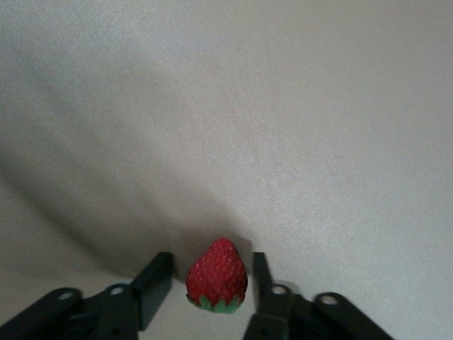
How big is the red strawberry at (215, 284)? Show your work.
True size ~ 3.0 cm
Endpoints: (196, 305), (240, 259)
Size in pixels = sqrt((240 - 196)**2 + (305 - 259)**2) = 64 px
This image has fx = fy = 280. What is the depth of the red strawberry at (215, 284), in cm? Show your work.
Distance from the camera = focal length * true size / size in pixels = 280 * 3.0 / 64 = 13.1 cm
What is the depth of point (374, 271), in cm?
17.5
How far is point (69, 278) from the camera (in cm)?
14.2
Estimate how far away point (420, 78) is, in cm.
16.3
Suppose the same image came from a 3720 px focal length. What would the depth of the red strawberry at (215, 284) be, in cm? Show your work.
Distance from the camera = focal length * true size / size in pixels = 3720 * 3.0 / 64 = 174.4 cm
